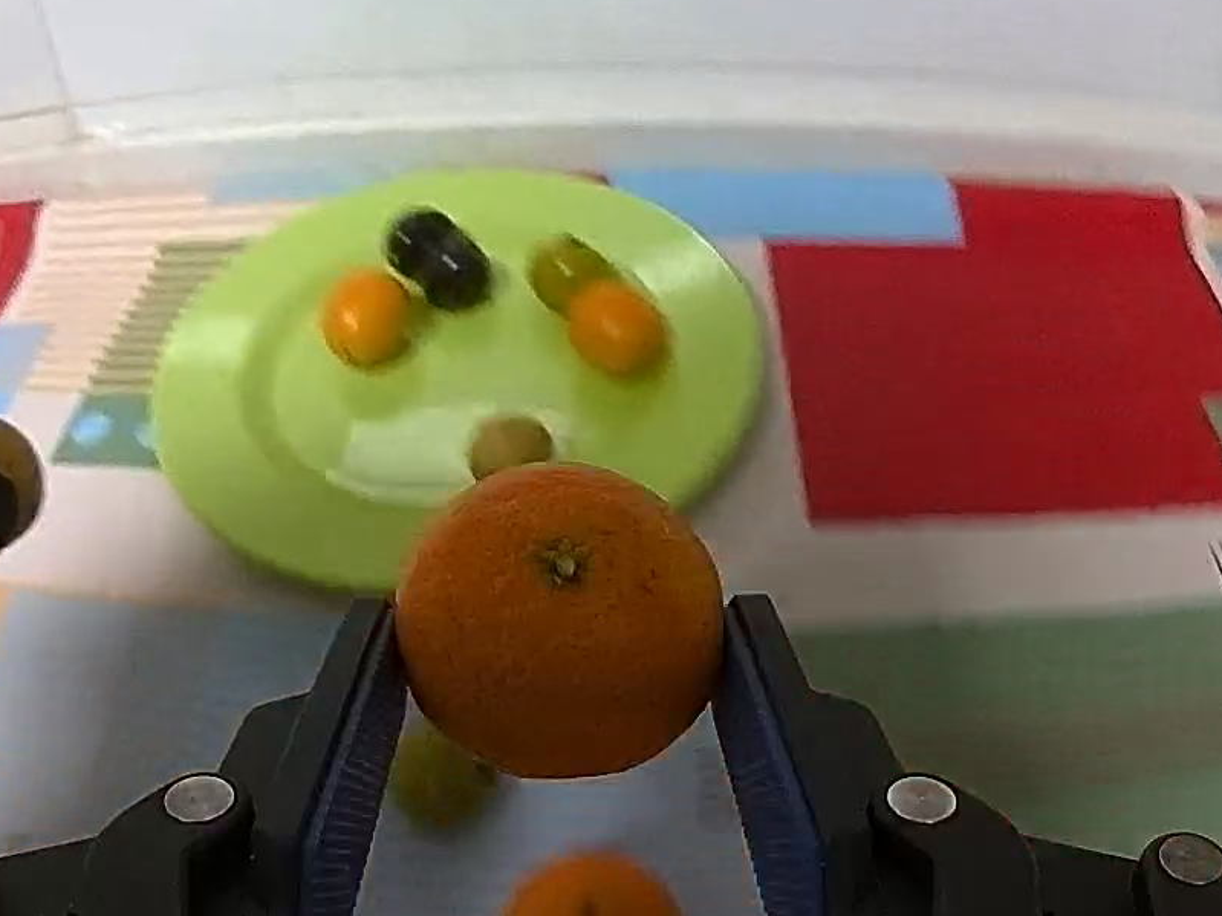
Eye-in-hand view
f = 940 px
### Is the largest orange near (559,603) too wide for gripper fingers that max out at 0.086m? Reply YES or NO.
NO

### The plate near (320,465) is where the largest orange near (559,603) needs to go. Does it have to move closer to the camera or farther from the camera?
farther

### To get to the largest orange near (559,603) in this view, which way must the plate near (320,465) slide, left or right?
right

